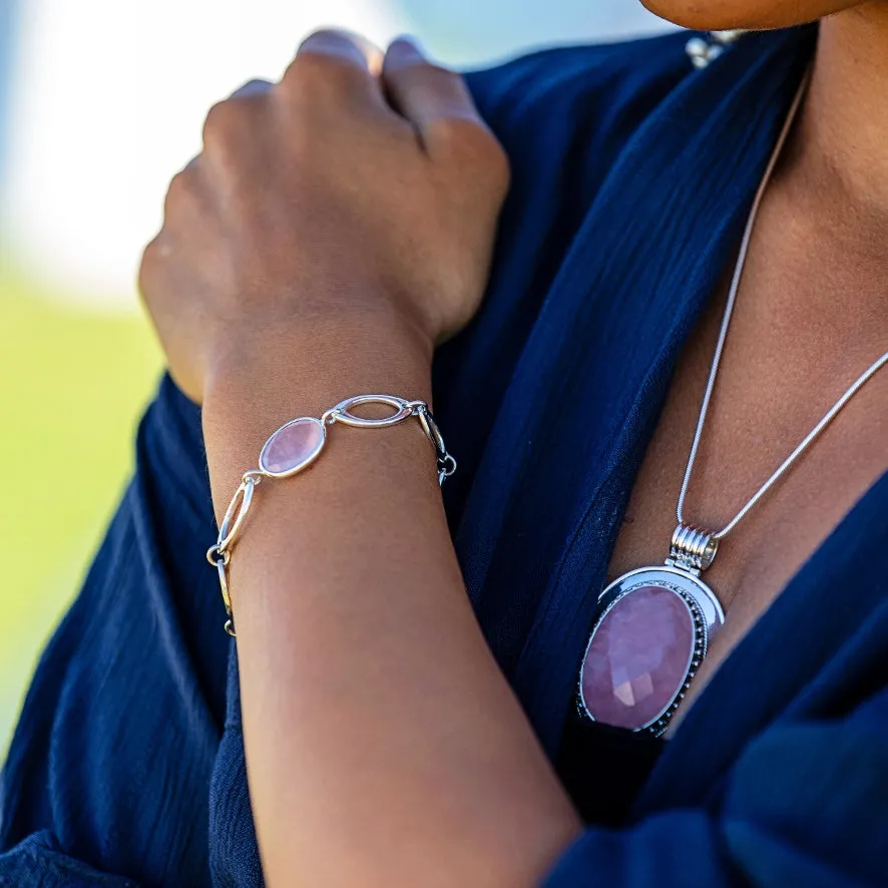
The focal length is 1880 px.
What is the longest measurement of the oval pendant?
approximately 0.040 m
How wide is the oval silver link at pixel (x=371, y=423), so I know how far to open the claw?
approximately 0.008 m
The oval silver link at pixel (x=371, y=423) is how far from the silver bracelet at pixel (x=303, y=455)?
approximately 0.018 m
